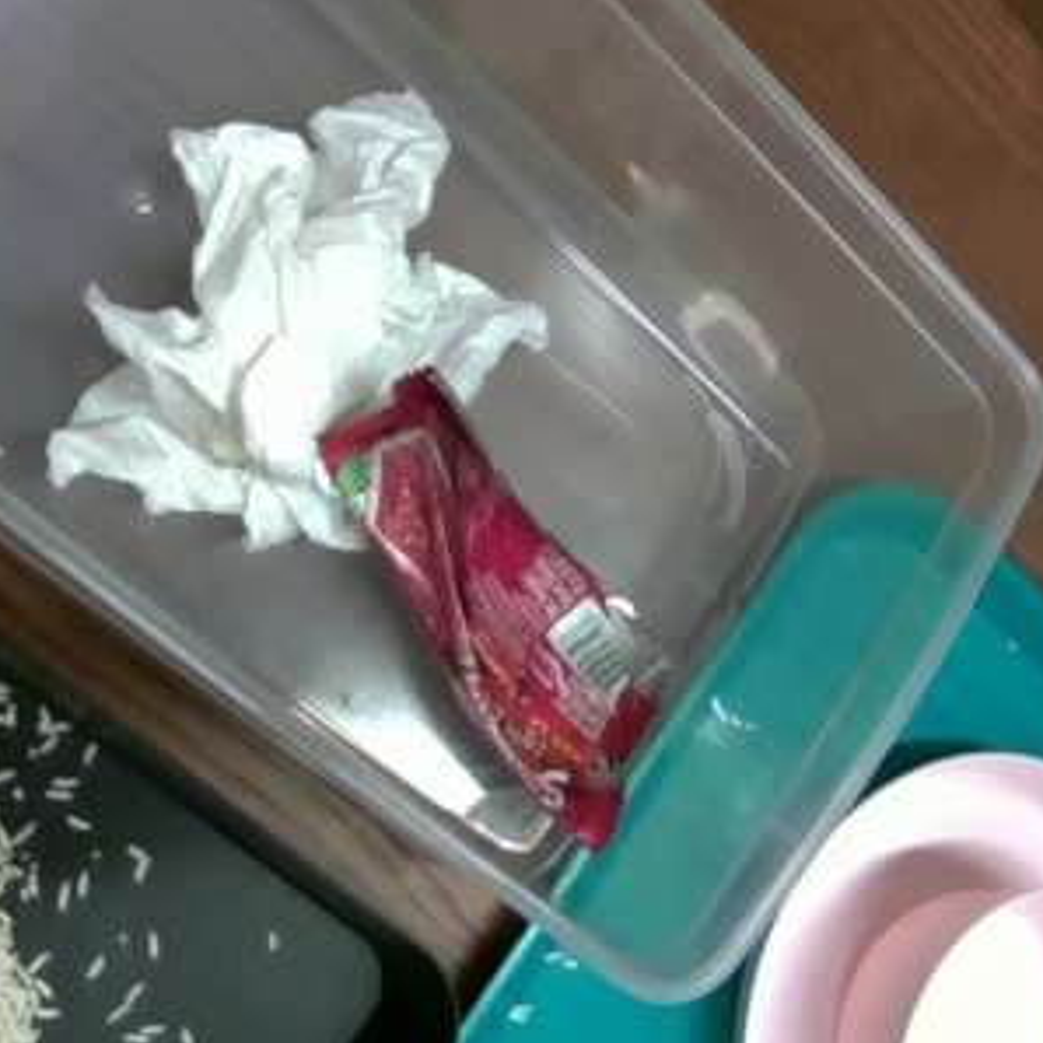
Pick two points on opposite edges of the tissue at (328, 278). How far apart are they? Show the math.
True span ≈ 12.5 cm
Edges: (245, 538), (388, 95)
Apparent span = √((388 - 245)² + (538 - 95)²) = 466 px
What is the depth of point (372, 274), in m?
0.282
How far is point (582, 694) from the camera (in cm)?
33.0
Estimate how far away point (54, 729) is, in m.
0.296
